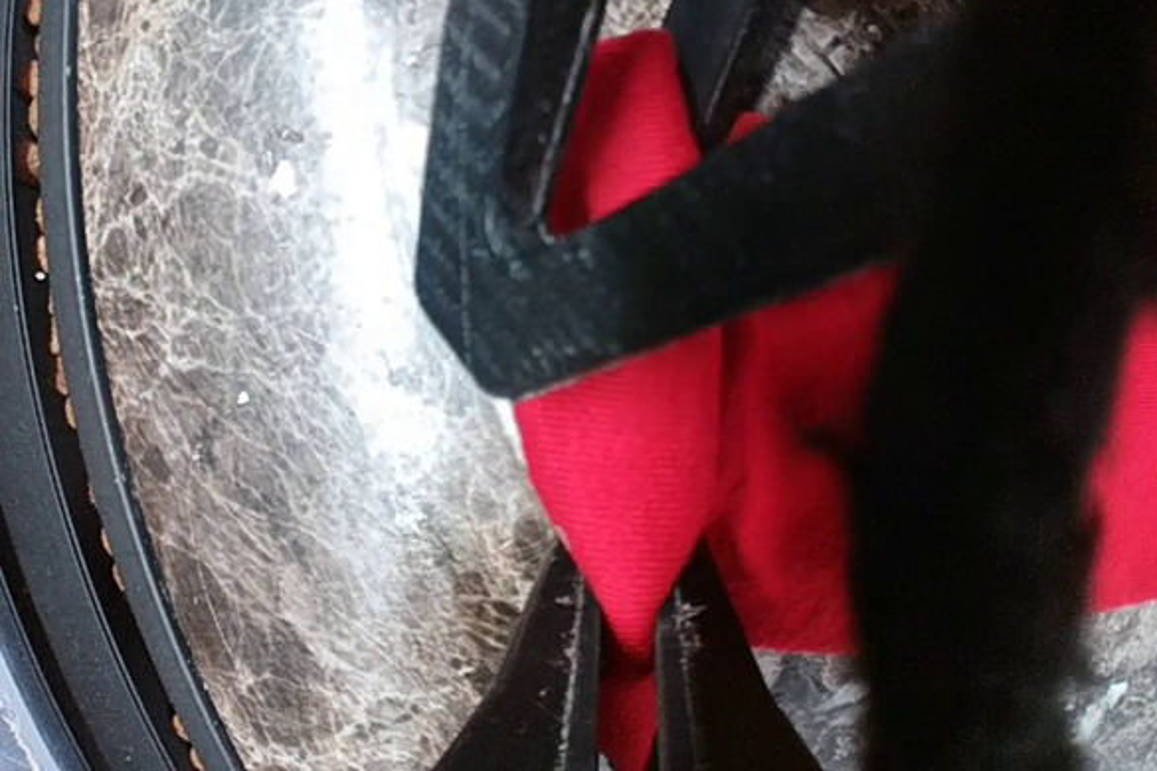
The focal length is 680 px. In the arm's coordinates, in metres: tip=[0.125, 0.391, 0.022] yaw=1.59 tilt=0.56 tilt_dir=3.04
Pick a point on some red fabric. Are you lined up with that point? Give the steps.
Red fabric: pixel (675, 445)
Spot straight below the gripper: (615, 500)
Offset right in the picture ≈ 0.005 m
Offset up in the picture ≈ 0.015 m
Picture right, in the arm's axes = (cos(yaw), sin(yaw)) = (cos(1.59), sin(1.59)) = (-0.019, 1.000)
Picture up, in the arm's axes = (-sin(yaw), cos(yaw)) = (-1.000, -0.019)
Move = offset right * picture right + offset up * picture up = 0.005 * (-0.019, 1.000) + 0.015 * (-1.000, -0.019) = (-0.015, 0.005) m
Goal = tip + move = (0.125, 0.391) + (-0.015, 0.005) = (0.110, 0.396) m
Length of the move = sqrt((-0.015)^2 + 0.005^2) = 0.016 m
Lined up (within 0.02 m)? 0.016 < 0.02, so yes
